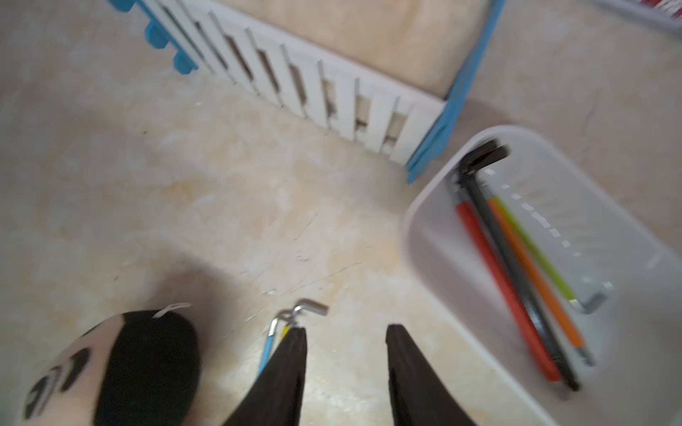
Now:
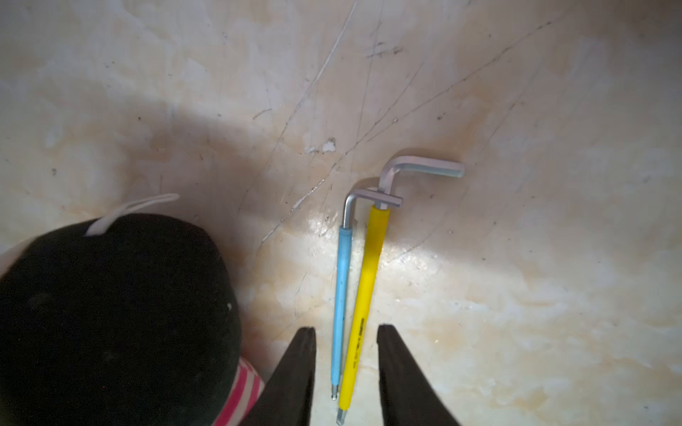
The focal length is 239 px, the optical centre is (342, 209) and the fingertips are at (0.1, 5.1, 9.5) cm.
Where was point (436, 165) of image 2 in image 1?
[316, 309]
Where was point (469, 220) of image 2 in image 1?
[330, 339]
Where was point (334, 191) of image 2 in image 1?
[269, 314]
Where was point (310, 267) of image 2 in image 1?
[245, 359]
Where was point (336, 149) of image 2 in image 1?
[275, 294]
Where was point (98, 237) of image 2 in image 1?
[159, 319]
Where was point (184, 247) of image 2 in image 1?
[189, 332]
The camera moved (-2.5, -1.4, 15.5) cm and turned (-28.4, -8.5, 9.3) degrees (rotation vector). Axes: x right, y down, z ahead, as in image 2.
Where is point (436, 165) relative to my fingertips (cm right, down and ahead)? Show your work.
Match in image 1: (316, 309)
Lens distortion: small
Corrected for the turn = (316, 309) rotated by (28.4, 8.5, -9.3) degrees = (359, 185)
Parallax in x = 359 - 436 = -77 px
Pixels from centre = 359 - 342 = 17 px
Depth = (focal length * move right - pixels from centre * move ahead) / parallax = (239 * (-2.5) - 17 * 15.5) / (-77) = (-597.5 - 263.5) / (-77) = -861 / (-77) = 11.2 cm
Right of the camera: about 4.4 cm
Down from the camera: about -1.9 cm
Offset = (right, down, depth) - fingertips = (4.4, -1.9, 11.2) - (0.1, 5.1, 9.5) = (4.3, -7.0, 1.7) cm
Between the fingers? no
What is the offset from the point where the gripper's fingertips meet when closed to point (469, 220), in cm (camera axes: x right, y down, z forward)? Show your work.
Match in image 1: (330, 339)
Lens distortion: small
Corrected for the turn = (330, 339) rotated by (28.4, 8.5, -9.3) degrees = (375, 208)
Parallax in x = 375 - 469 = -94 px
Pixels from centre = 375 - 342 = 33 px
Depth = (focal length * move right - pixels from centre * move ahead) / parallax = (239 * (-2.5) - 33 * 15.5) / (-94) = (-597.5 - 511.5) / (-94) = -1109 / (-94) = 11.8 cm
Right of the camera = (x - centre x) * depth / focal length = (469 - 342) * 11.8 / 239 = 6.3 cm
Down from the camera = (y - centre y) * depth / focal length = (220 - 209) * 11.8 / 239 = 0.5 cm
Offset = (right, down, depth) - fingertips = (6.3, 0.5, 11.8) - (0.1, 5.1, 9.5) = (6.2, -4.6, 2.3) cm
Between the fingers? no
